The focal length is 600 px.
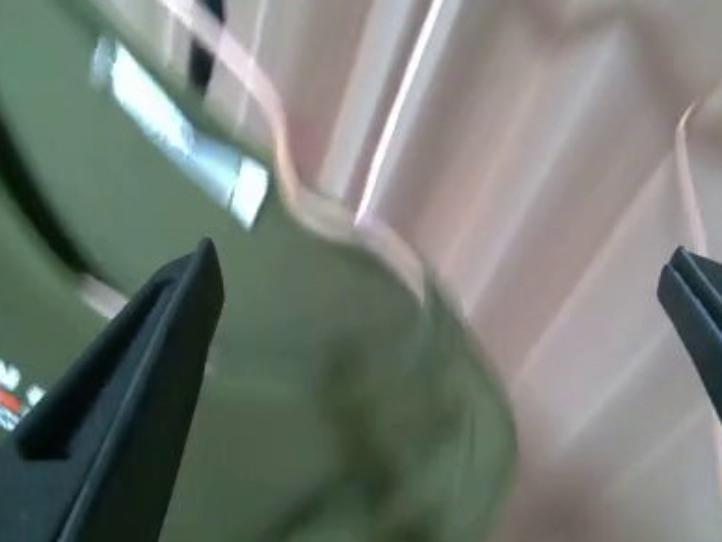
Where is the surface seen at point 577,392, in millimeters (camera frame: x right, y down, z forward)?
(261, 145, 701)

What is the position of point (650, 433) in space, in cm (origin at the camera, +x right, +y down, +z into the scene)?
(33.9, 18.9, 67.3)

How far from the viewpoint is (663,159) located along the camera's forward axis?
527 mm

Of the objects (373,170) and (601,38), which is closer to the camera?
(601,38)

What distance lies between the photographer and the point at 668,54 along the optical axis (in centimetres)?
48.7

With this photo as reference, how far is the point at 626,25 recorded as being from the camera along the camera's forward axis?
1.628ft

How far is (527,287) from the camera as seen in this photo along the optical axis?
2.212 feet

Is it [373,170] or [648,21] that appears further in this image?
[373,170]

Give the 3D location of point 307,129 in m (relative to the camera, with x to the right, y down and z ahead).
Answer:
(-0.061, -0.167, 0.729)

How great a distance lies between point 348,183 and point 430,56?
0.628 ft

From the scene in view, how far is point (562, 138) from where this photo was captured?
0.574m

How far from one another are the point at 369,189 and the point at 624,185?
11.64 inches

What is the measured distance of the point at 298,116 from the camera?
72.3 cm

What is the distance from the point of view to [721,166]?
504mm

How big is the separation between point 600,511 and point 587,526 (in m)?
0.041

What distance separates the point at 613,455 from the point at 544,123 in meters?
0.420

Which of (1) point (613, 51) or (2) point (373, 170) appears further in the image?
(2) point (373, 170)

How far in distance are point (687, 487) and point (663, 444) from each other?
0.064m

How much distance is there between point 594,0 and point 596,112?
0.095 metres

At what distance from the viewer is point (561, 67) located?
1.782 feet

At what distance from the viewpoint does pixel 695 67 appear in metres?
0.480
